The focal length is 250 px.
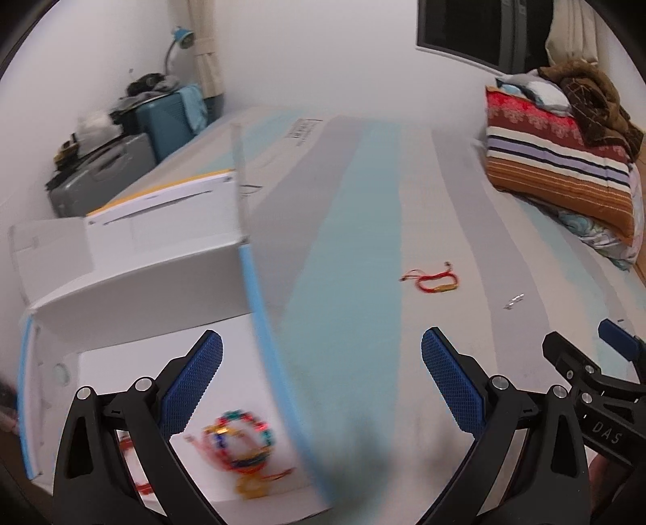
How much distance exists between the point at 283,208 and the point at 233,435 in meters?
0.415

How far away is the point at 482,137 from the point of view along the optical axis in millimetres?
901

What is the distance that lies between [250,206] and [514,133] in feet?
2.813

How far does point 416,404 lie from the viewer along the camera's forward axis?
22.8 cm

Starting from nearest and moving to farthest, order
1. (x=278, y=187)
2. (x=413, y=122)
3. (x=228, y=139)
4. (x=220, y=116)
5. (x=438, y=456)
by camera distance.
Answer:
(x=438, y=456), (x=278, y=187), (x=228, y=139), (x=413, y=122), (x=220, y=116)

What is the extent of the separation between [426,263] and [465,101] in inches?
39.22

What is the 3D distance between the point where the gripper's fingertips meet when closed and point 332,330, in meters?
0.173

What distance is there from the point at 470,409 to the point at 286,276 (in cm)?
31.6

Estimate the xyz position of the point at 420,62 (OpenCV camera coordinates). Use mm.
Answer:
(441, -897, 759)

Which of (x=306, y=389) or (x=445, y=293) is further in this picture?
(x=445, y=293)

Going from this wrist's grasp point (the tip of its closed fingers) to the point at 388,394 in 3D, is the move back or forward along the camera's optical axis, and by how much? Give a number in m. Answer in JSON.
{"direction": "forward", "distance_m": 0.109}

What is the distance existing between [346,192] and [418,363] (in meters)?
0.410

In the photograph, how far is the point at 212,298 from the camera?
0.262m

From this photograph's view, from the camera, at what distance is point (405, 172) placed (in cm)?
65.7

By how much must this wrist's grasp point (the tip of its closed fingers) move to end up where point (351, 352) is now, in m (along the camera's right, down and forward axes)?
(0.036, 0.067, 0.146)

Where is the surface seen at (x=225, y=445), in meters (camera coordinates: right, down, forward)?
(-0.099, 0.187, 0.193)

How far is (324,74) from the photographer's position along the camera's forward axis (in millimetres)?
894

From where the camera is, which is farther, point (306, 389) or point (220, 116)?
point (220, 116)

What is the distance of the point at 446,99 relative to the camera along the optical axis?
840 millimetres

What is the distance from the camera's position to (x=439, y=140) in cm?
85.3

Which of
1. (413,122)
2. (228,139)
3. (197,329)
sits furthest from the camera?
(413,122)

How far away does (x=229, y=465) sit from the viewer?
0.178 metres

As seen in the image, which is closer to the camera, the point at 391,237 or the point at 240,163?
the point at 391,237

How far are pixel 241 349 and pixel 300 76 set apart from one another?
3.870ft

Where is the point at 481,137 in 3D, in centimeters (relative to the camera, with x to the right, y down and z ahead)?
(78.0, -62.2, 89.9)

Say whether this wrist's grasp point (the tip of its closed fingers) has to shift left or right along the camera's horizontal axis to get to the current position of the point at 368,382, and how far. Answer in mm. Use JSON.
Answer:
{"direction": "right", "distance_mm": 53}

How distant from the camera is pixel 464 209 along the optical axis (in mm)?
535
